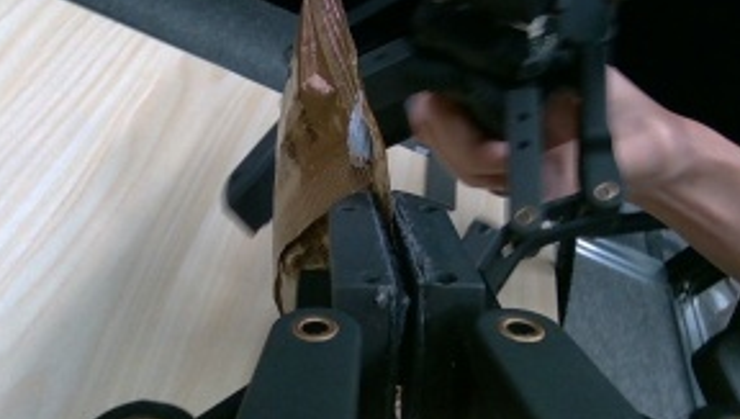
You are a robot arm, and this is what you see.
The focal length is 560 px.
Q: Which is closest to the camera between the spot at (520, 101) and the spot at (70, 381)?
A: the spot at (520, 101)
Q: How much greater is the camera distance to the spot at (98, 320) than to the spot at (384, 322)?
A: 14.9 centimetres
Q: From where the camera stands, is the spot at (597, 353) or the spot at (430, 6) closer?
A: the spot at (430, 6)
Q: In this picture, how far from the camera is the spot at (404, 24)?
A: 21.1 centimetres
